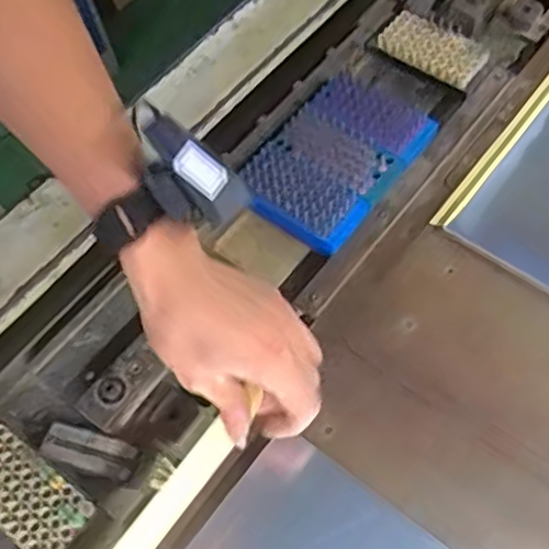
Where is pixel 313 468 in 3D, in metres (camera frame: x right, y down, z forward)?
(0.028, 0.137, 0.506)

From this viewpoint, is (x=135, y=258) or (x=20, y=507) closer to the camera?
(x=135, y=258)

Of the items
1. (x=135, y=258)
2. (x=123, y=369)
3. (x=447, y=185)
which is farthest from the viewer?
(x=447, y=185)

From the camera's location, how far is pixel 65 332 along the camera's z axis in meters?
0.604

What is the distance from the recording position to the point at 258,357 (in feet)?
1.391

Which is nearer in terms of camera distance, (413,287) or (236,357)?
(236,357)

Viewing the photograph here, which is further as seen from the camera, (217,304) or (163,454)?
(163,454)

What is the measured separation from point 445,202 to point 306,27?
218 millimetres

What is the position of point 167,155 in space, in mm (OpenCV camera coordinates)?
(-60, -66, 399)

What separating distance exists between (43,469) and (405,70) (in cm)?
51.5

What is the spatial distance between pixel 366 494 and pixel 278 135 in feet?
1.045

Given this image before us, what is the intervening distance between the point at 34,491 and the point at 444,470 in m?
0.292

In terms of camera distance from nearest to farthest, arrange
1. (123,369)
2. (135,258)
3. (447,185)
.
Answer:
(135,258) → (123,369) → (447,185)

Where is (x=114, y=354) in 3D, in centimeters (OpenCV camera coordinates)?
(-12.7, 6.4, 57.3)

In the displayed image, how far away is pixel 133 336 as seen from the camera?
57.4cm

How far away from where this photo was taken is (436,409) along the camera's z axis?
0.540 meters

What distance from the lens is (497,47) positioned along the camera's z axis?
75.4 cm

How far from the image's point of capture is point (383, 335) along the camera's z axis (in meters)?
0.571

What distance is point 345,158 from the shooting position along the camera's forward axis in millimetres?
645

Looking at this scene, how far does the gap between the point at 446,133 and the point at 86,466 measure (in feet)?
1.428

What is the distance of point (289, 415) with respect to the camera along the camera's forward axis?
455mm

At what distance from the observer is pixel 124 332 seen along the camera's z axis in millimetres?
574

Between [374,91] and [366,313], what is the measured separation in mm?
232
